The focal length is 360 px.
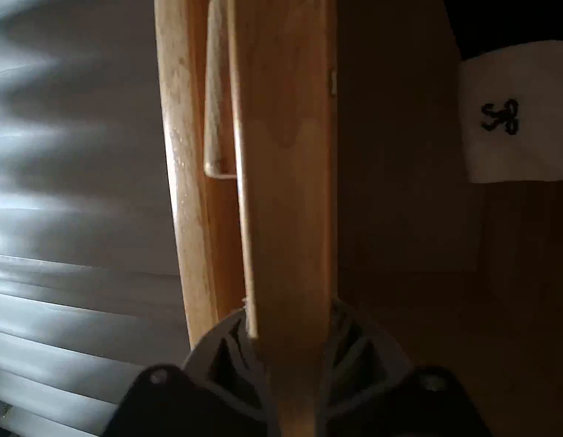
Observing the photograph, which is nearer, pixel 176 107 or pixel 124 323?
pixel 176 107

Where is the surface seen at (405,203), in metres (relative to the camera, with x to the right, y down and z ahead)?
(0.132, -0.015, 0.375)

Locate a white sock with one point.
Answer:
[547,116]

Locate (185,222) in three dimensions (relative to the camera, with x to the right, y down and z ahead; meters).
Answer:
(-0.032, 0.001, 0.120)

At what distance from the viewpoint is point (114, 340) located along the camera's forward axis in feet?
4.062

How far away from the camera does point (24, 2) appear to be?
100.6 centimetres

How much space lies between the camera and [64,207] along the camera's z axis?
3.829ft

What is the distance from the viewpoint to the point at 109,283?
117.9 cm

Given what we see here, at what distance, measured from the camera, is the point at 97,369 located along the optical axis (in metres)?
1.310

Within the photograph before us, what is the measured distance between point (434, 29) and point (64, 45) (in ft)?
3.703

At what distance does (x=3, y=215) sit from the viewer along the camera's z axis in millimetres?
1237

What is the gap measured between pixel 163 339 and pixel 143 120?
695 millimetres

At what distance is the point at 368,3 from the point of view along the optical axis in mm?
322

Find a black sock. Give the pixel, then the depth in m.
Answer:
(522, 8), 0.161 m

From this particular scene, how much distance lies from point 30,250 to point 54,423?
0.909 metres

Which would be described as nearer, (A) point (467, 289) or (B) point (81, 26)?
(A) point (467, 289)

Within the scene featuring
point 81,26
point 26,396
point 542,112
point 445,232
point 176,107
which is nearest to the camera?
point 176,107

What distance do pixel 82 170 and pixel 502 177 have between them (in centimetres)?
120.8

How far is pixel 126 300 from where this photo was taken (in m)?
1.172
